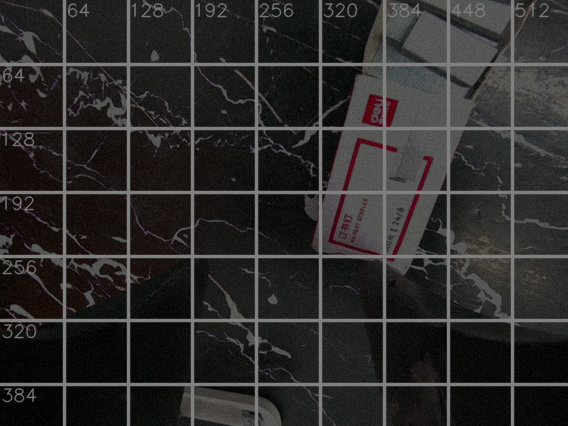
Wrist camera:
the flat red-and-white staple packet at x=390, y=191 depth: 12.5 centimetres
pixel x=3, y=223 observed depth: 22.8 centimetres
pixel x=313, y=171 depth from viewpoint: 14.6 centimetres
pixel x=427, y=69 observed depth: 11.1 centimetres
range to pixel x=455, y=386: 6.6 centimetres
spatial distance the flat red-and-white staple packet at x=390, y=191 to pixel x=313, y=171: 3.5 centimetres
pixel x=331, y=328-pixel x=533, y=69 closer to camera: pixel x=533, y=69
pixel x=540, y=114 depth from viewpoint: 11.3 centimetres
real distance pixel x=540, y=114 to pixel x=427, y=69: 4.1 centimetres
